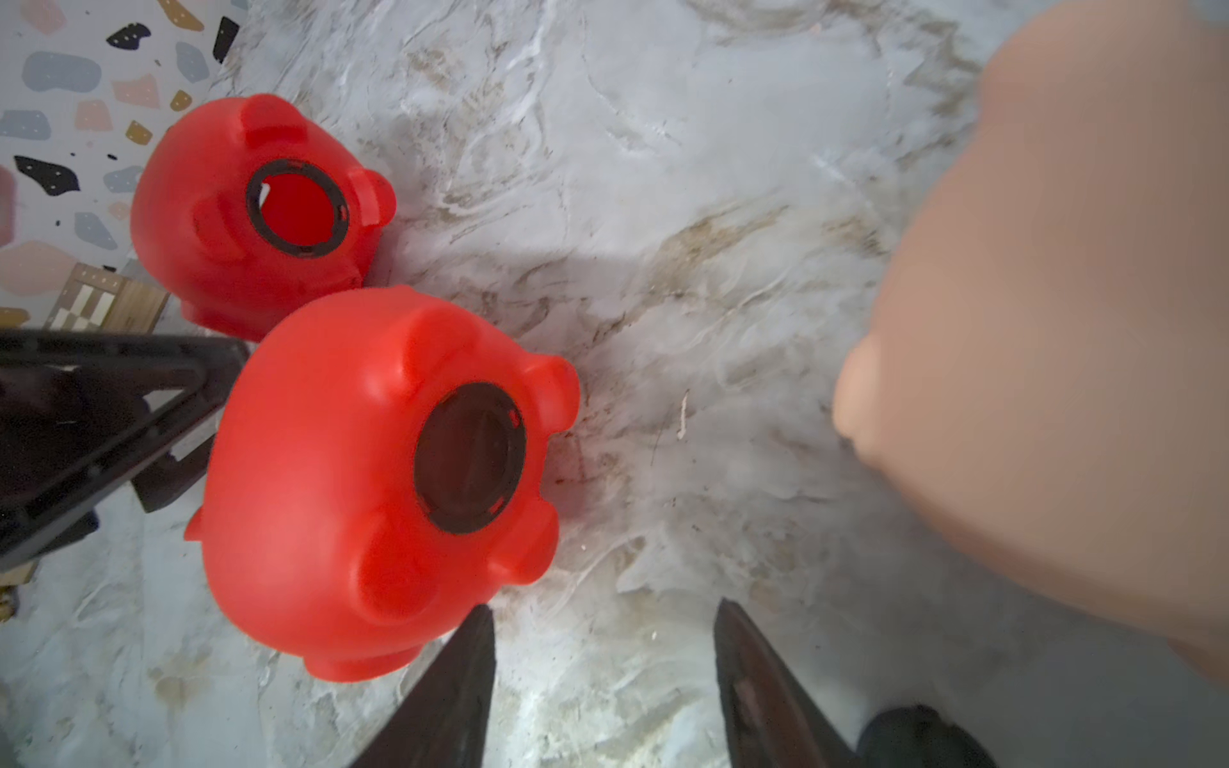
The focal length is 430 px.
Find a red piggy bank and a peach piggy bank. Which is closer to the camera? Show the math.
Red piggy bank: pixel (262, 212), depth ≈ 21.1 cm
Peach piggy bank: pixel (1034, 382), depth ≈ 7.1 cm
Depths: 7.1 < 21.1
Closer to the camera: peach piggy bank
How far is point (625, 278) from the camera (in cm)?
20.4
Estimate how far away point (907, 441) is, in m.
0.093
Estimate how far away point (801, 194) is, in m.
0.182
